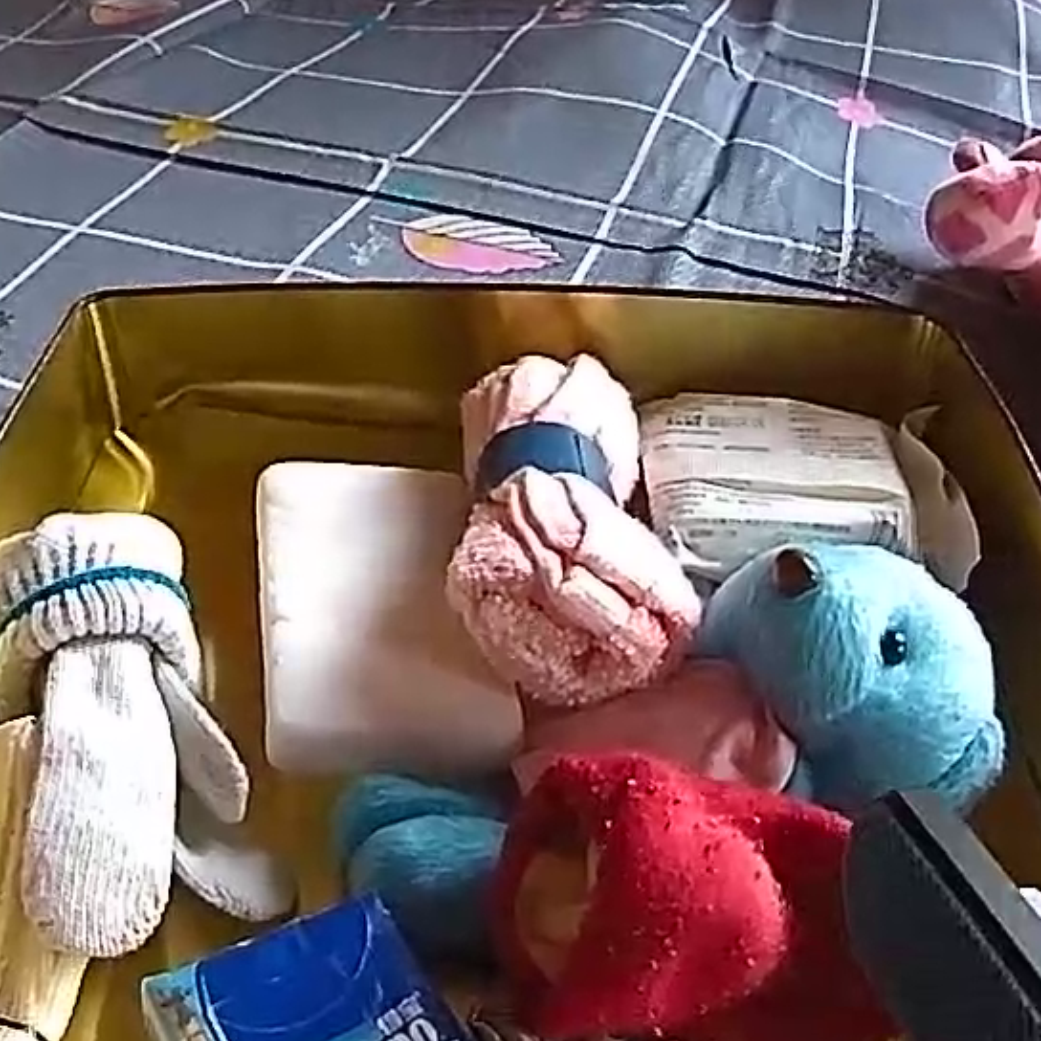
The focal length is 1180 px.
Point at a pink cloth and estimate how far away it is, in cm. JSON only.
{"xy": [569, 590], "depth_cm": 23.8}
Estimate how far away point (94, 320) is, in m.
0.362
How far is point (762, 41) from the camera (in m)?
0.683
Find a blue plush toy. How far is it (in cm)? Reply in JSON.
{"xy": [856, 649], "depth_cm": 22.1}
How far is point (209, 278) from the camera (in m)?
0.465
